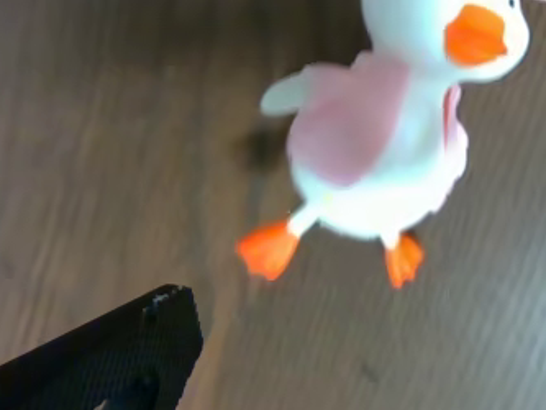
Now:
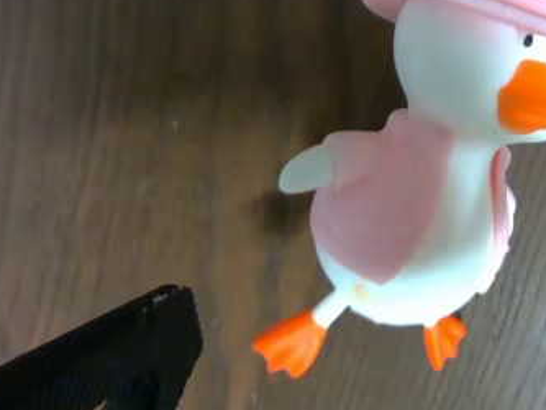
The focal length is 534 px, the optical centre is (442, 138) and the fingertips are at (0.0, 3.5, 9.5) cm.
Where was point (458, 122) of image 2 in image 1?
[411, 54]
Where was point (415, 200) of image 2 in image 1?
[376, 121]
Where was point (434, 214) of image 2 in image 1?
[392, 133]
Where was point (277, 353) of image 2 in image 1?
[257, 255]
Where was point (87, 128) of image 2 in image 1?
[90, 70]
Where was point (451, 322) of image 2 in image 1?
[410, 245]
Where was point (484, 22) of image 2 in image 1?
out of view
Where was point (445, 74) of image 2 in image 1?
[401, 14]
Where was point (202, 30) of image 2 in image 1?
out of view
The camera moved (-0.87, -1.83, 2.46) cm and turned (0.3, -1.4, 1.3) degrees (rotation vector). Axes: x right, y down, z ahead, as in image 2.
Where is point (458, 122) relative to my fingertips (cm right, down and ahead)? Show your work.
Match in image 1: (411, 54)
Lens distortion: small
With the camera's turn undone = (411, 54) rotated by (-0.3, 1.4, -1.3) degrees = (422, 58)
Parallax in y = 58 − 122 = -64 px
Pixels from centre = 58 − 138 = -80 px
Depth = (focal length × move down − pixels from centre × move ahead) ÷ parallax = (534 × (-1.83) − (-80) × 2.46) ÷ (-64) = (-977.22 − (-196.8)) ÷ (-64) = -780.42 ÷ (-64) = 12.2 cm
Right of the camera = (x − centre x) × depth ÷ focal length = (458 − 442) × 12.2 ÷ 534 = 0.4 cm
Down from the camera = (y − centre y) × depth ÷ focal length = (122 − 138) × 12.2 ÷ 534 = -0.4 cm
Offset = (right, down, depth) − fingertips = (0.4, -0.4, 12.2) − (0.0, 3.5, 9.5) = (0.4, -3.9, 2.7) cm
Would the fingertips close on that exact spot? no
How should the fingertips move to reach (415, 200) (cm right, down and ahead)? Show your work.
Match in image 1: (376, 121)
Lens distortion: small
With the camera's turn undone = (376, 121) rotated by (-0.3, 1.4, -1.3) degrees = (389, 125)
Parallax in y = 125 − 200 = -75 px
Pixels from centre = 125 − 138 = -13 px
Depth = (focal length × move down − pixels from centre × move ahead) ÷ parallax = (534 × (-1.83) − (-13) × 2.46) ÷ (-75) = (-977.22 − (-31.98)) ÷ (-75) = -945.24 ÷ (-75) = 12.6 cm
Right of the camera = (x − centre x) × depth ÷ focal length = (415 − 442) × 12.6 ÷ 534 = -0.6 cm
Down from the camera = (y − centre y) × depth ÷ focal length = (200 − 138) × 12.6 ÷ 534 = 1.5 cm
Offset = (right, down, depth) − fingertips = (-0.6, 1.5, 12.6) − (0.0, 3.5, 9.5) = (-0.6, -2.0, 3.1) cm
Would the fingertips close on that exact spot? no
